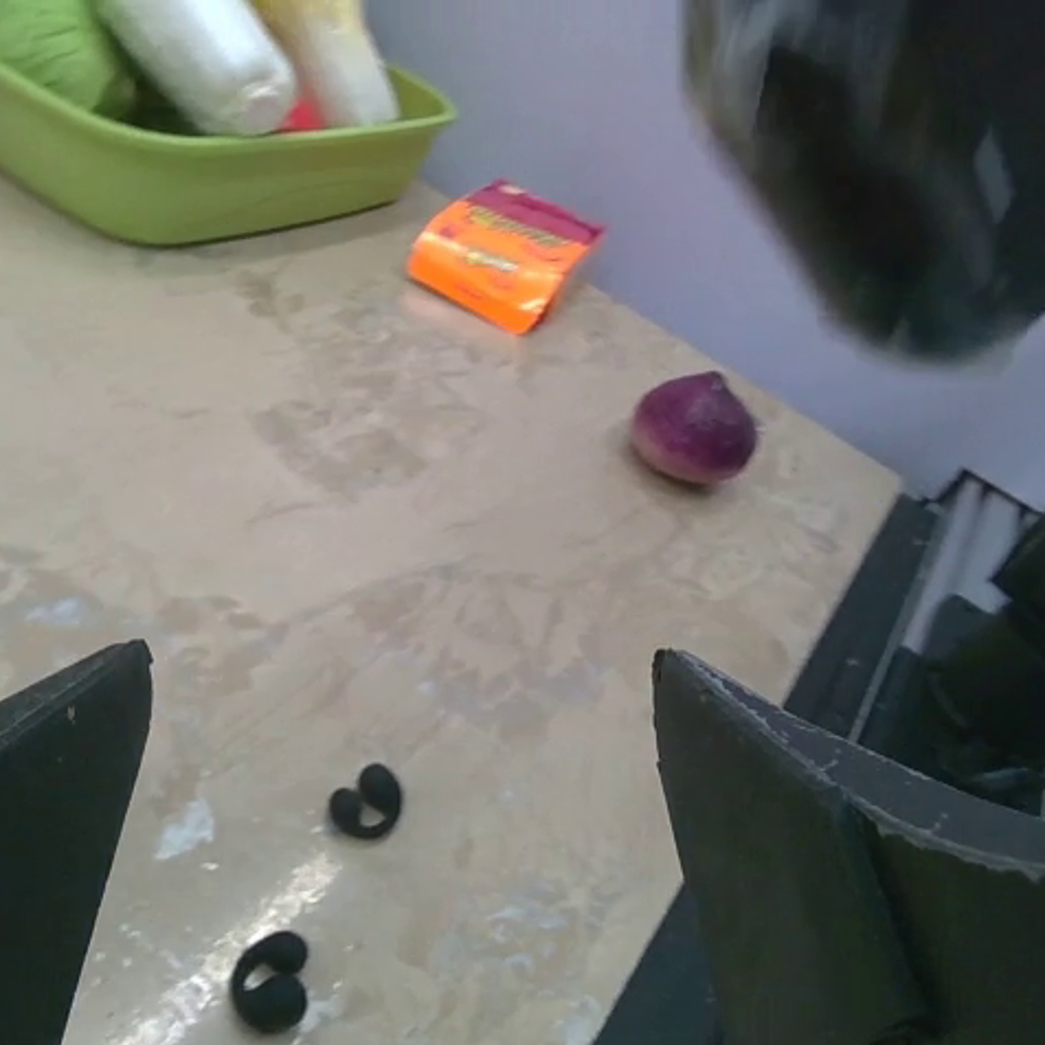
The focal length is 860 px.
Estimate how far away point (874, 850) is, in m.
0.07
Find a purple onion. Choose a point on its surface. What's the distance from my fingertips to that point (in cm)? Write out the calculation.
Where the fingertips would meet: pixel (396, 675), depth ≈ 14.8 cm
Purple onion: pixel (690, 429), depth ≈ 49.5 cm
Ahead = object depth - fingertip depth = 49.5 - 14.8 = 34.7 cm
Right of the fingertips ≈ 15.1 cm
Down from the fingertips ≈ -8.5 cm
Total distance = sqrt(ahead^2 + right^2 + down^2) = sqrt(34.7^2 + 15.1^2 + (-8.5)^2) = 38.8 cm
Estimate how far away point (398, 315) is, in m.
0.58
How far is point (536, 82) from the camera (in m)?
0.71
